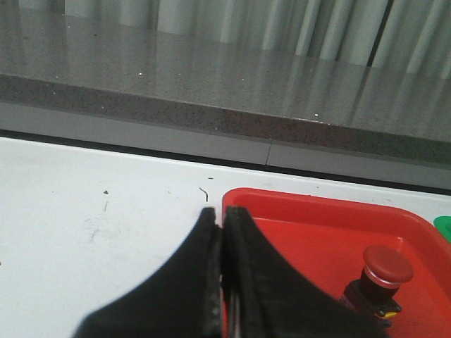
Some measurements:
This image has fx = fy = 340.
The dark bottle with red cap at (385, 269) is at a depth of 266 millimetres.
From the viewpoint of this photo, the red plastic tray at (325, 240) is 415 millimetres away.
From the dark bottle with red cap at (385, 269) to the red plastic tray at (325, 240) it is 150 millimetres.
